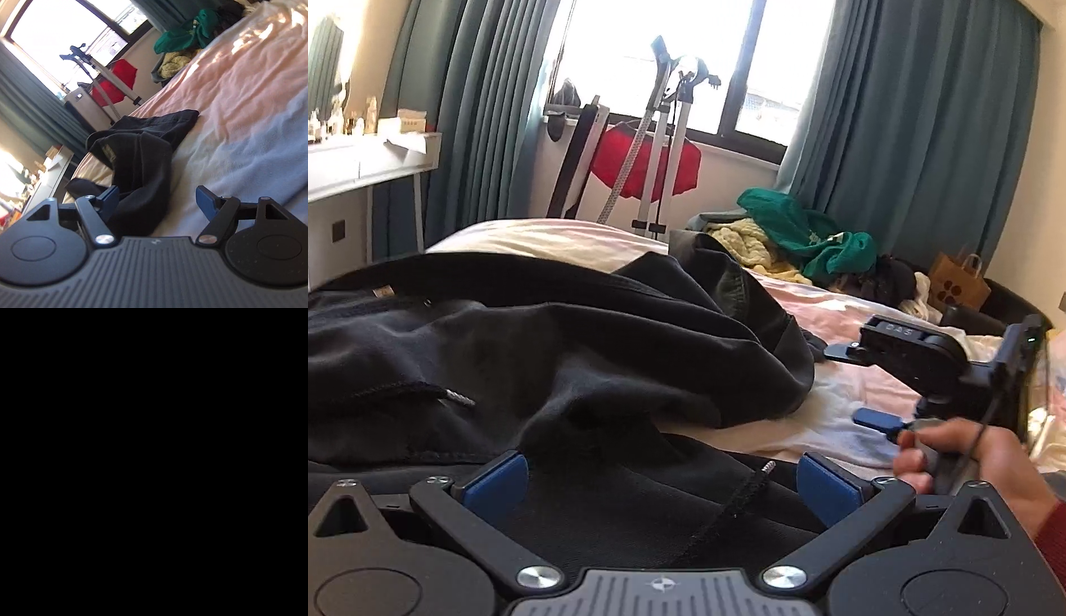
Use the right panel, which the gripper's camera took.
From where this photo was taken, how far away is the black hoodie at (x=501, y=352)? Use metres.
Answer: 0.270
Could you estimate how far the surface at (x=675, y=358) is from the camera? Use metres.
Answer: 0.321
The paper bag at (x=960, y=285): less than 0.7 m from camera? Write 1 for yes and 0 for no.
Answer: 0
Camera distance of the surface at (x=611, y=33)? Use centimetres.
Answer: 169.1
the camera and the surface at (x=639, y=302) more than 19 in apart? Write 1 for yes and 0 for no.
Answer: 0
